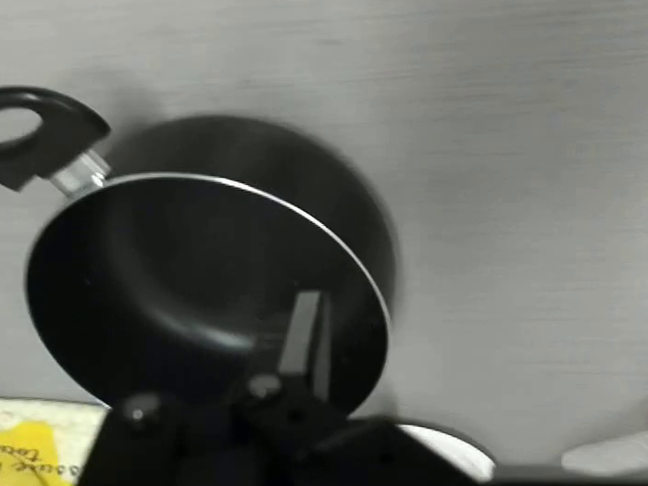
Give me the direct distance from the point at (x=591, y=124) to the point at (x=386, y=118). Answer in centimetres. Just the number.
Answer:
13.7
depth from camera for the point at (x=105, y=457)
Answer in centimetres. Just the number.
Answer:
10.0
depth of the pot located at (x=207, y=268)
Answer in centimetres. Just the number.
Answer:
56.0
